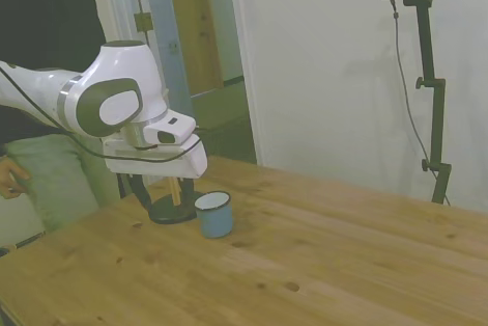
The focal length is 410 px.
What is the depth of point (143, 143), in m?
0.705
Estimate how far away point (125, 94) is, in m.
0.626
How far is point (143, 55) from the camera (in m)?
0.666
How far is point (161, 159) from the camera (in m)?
0.741
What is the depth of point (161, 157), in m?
0.739
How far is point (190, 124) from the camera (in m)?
0.725
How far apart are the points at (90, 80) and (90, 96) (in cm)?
2.9
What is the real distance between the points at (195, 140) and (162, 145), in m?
0.058
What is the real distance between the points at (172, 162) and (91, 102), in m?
0.199
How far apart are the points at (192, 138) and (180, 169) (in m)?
0.063
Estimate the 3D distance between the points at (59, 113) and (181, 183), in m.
0.251
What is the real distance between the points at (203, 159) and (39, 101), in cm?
27.9
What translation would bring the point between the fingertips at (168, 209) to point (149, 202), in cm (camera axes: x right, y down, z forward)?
-3.9, -1.1, 0.7
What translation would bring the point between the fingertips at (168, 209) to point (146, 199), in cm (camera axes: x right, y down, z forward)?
-4.2, -2.0, -0.4
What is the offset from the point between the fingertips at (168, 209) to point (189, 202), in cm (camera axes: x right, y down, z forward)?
4.6, -1.8, -2.4
